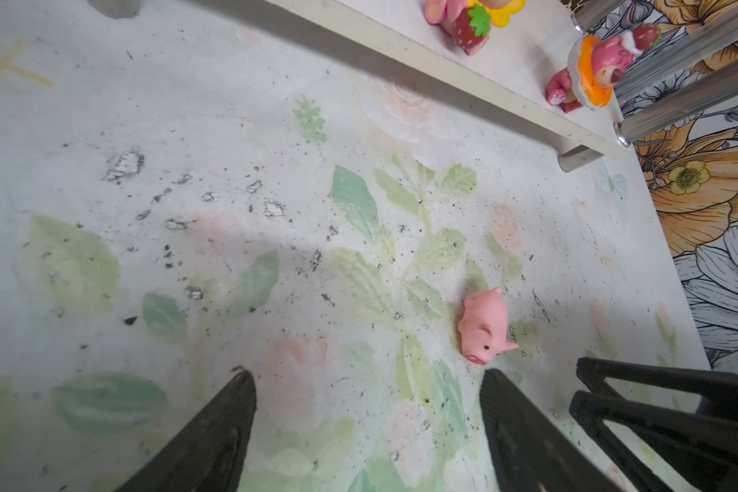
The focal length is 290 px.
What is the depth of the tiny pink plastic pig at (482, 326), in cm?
20.9
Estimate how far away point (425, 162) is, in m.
0.25
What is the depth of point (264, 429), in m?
0.14
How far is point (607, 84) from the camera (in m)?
0.23
